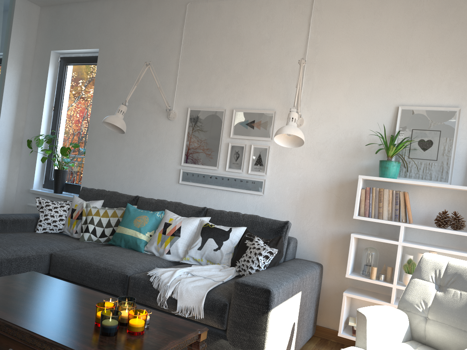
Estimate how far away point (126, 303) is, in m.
1.741
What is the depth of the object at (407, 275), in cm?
271.9
